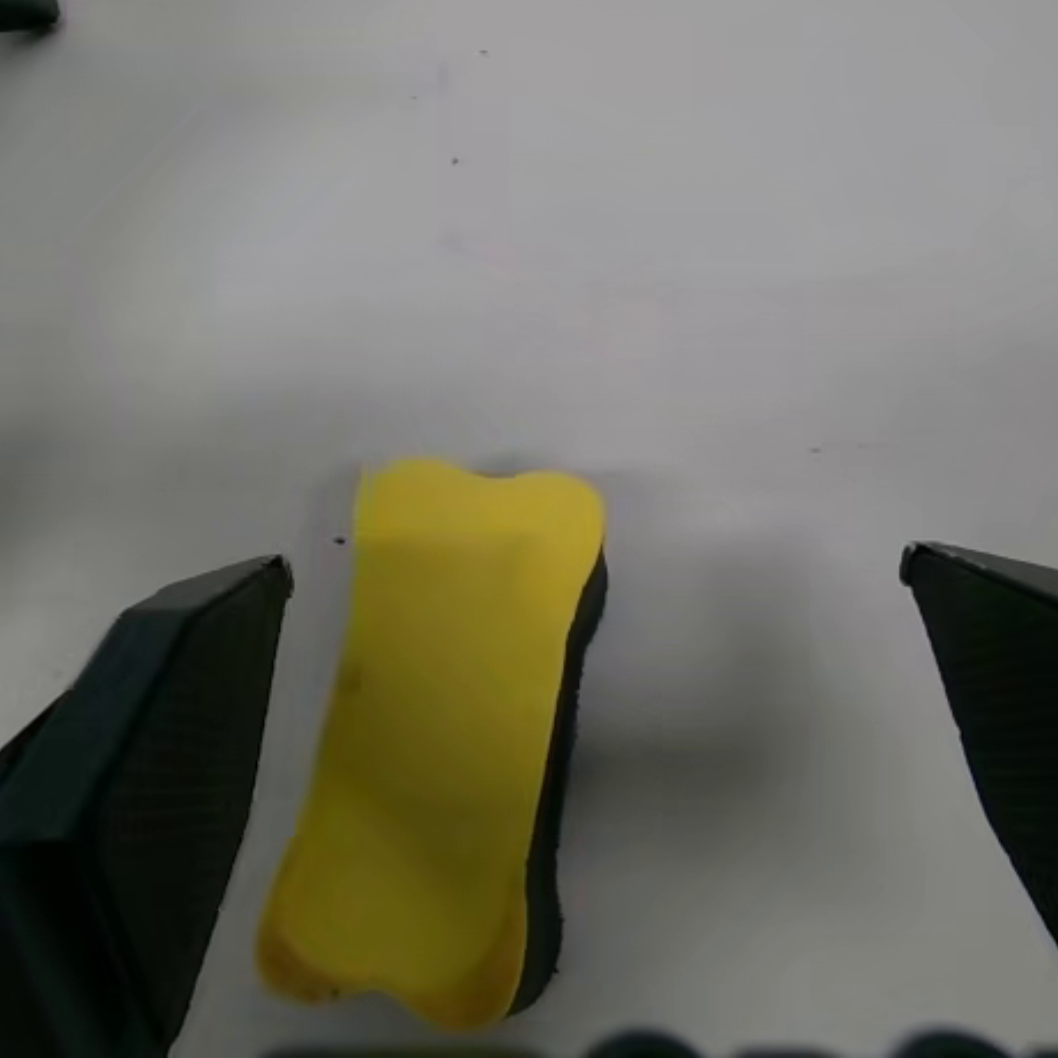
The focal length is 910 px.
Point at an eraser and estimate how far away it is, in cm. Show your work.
Location: (442, 734)
Endpoints: (390, 996), (459, 467)
Apparent size = sqrt((459 - 390)^2 + (996 - 467)^2) = 533 px
True size ≈ 6.3 cm
Distance from the camera = focal length * true size / apparent size = 910 * 6.3 / 533 = 10.8 cm
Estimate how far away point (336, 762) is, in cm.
10.6
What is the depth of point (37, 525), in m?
0.137
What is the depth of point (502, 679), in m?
0.109
